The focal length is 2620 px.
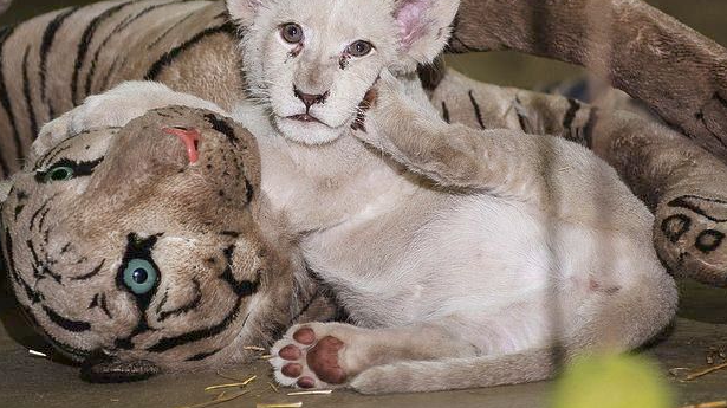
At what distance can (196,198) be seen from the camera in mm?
4752

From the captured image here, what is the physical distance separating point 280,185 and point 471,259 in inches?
16.9

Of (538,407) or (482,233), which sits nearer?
(538,407)

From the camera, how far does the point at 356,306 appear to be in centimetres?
563

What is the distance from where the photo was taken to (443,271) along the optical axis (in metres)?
5.49

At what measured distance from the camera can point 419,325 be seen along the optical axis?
511 centimetres

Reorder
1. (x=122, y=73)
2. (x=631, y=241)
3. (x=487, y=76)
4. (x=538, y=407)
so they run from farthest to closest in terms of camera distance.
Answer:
1. (x=487, y=76)
2. (x=122, y=73)
3. (x=631, y=241)
4. (x=538, y=407)

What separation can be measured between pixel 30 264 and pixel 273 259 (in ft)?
1.99

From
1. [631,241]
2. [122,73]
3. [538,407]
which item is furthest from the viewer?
[122,73]

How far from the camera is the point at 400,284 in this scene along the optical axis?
5547mm

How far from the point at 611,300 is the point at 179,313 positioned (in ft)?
2.81

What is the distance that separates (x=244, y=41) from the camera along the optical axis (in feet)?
19.3

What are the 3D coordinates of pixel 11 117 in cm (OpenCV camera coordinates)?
(-103, -25, 769)

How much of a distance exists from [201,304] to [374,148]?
0.93 metres

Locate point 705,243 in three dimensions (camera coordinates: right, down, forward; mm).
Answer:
(651, 74, 4996)

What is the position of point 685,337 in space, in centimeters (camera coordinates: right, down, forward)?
(67, 28, 547)

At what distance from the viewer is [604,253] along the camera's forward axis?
16.9 feet

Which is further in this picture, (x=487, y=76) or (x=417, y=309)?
(x=487, y=76)

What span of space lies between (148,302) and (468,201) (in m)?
1.07

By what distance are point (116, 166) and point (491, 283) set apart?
999 mm

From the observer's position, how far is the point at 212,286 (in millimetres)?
4760

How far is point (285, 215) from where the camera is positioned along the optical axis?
5.35 m

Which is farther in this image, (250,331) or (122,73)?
(122,73)
